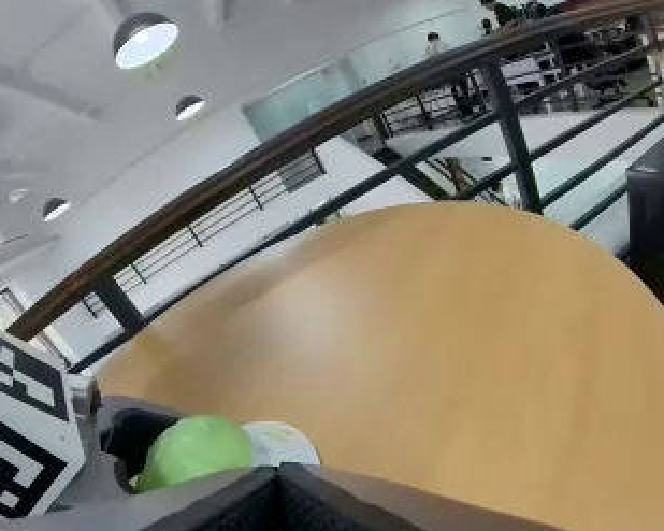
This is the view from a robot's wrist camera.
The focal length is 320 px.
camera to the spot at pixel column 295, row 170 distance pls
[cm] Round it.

691cm

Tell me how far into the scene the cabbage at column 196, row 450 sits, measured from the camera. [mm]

186mm

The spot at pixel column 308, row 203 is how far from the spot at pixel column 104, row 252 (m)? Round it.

6.05m

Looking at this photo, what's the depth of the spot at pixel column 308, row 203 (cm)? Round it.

667cm

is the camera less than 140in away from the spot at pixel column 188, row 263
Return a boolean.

false

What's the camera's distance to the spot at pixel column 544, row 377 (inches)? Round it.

8in

